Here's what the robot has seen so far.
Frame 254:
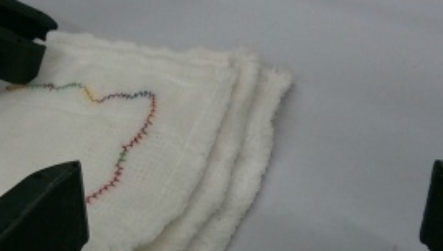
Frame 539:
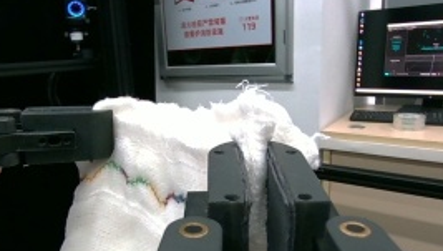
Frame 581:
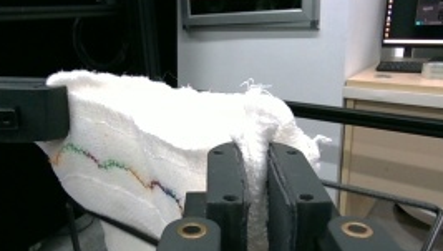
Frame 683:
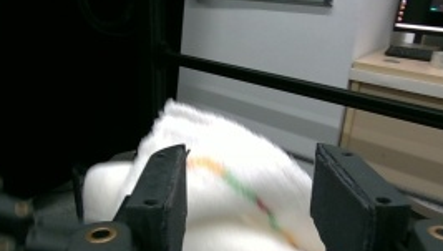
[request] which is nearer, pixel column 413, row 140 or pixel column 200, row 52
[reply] pixel column 413, row 140
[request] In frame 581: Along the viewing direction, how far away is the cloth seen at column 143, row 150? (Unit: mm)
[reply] 148 mm
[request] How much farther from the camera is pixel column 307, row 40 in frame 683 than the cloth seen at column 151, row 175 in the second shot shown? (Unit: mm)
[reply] 1173 mm
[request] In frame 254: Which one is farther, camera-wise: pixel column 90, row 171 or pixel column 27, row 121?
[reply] pixel column 27, row 121
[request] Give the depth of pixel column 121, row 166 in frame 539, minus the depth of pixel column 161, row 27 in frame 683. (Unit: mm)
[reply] -1266 mm
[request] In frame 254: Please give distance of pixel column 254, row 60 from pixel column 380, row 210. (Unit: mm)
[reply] 87 mm
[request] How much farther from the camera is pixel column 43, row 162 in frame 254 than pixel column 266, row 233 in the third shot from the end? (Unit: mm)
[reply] 40 mm
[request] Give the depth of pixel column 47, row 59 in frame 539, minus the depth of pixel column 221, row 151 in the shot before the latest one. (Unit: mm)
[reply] 1216 mm
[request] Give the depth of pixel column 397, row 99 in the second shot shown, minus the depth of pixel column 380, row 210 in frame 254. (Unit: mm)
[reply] 1524 mm
